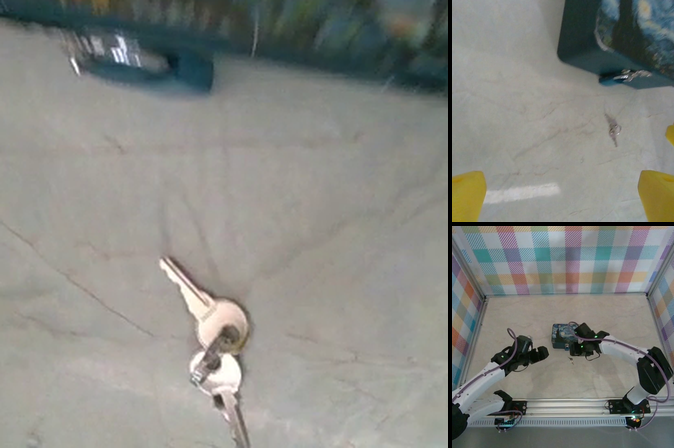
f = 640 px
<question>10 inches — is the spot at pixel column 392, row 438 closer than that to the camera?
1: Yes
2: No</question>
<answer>1</answer>
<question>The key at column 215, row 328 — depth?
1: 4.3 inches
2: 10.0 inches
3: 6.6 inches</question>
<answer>3</answer>
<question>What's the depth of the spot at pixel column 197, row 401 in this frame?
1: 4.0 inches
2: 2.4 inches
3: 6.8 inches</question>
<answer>3</answer>
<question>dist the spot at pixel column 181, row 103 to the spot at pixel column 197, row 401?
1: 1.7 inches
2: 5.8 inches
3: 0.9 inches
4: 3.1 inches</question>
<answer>4</answer>
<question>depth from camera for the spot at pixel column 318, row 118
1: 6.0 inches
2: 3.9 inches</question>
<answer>1</answer>
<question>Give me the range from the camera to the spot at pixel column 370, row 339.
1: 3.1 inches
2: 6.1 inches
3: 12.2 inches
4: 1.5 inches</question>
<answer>2</answer>
